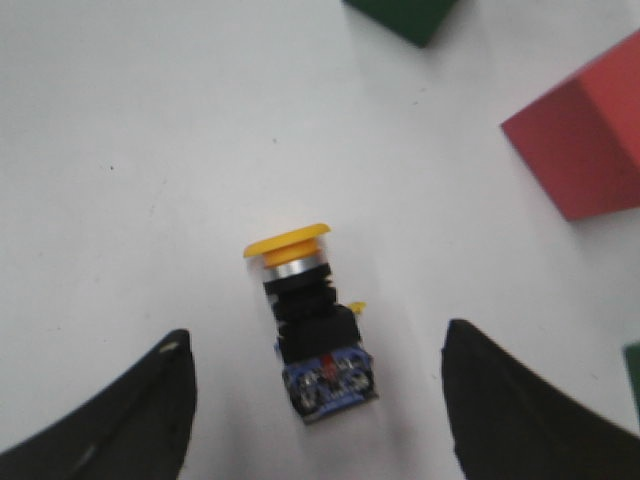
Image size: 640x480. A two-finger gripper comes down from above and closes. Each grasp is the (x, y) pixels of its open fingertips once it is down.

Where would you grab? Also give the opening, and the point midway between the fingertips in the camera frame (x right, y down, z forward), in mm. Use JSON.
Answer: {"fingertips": [[249, 340], [368, 299]], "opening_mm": 56, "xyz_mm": [-3, 41, 220]}

